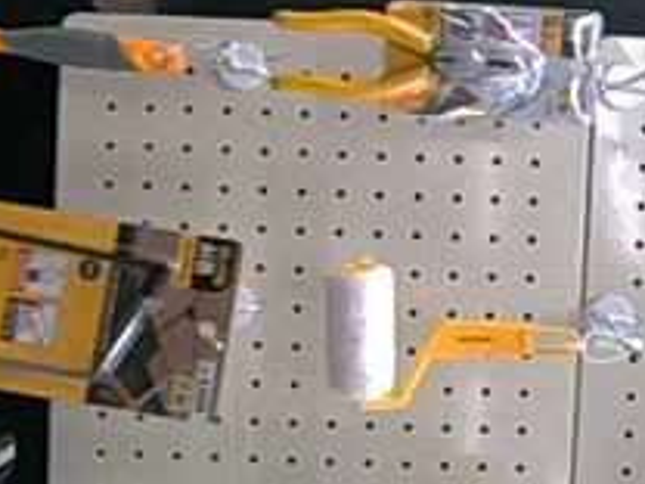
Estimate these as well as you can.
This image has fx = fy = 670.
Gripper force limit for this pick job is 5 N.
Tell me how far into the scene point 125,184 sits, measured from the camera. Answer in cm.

49.8 cm

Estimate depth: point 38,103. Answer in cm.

52.4 cm

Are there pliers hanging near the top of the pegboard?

Yes, a pair of pliers is at the top of the board.

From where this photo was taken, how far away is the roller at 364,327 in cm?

39.8 cm

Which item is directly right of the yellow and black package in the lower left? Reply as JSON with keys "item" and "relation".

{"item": "paint roller", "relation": "right of the yellow and black package"}

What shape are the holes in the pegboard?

The holes are round.

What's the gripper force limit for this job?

The gripper force limit is 5 N.

